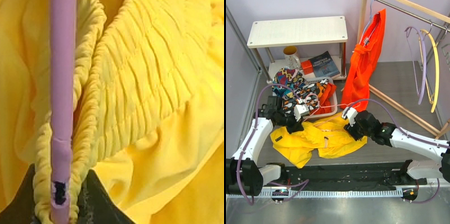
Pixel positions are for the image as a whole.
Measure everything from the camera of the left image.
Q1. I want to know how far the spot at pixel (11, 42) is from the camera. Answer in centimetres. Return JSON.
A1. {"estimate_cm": 18.2}

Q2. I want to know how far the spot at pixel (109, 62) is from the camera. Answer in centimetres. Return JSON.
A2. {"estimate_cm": 14.6}

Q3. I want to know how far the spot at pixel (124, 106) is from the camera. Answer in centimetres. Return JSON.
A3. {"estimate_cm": 15.1}

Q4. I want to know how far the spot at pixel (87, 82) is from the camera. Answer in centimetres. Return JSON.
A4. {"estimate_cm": 13.4}

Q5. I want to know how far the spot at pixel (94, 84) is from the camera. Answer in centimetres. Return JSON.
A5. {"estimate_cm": 13.4}

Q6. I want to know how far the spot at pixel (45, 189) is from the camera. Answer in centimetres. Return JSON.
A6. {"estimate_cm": 10.7}

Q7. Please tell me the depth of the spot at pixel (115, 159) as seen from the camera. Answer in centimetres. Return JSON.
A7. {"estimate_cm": 16.6}

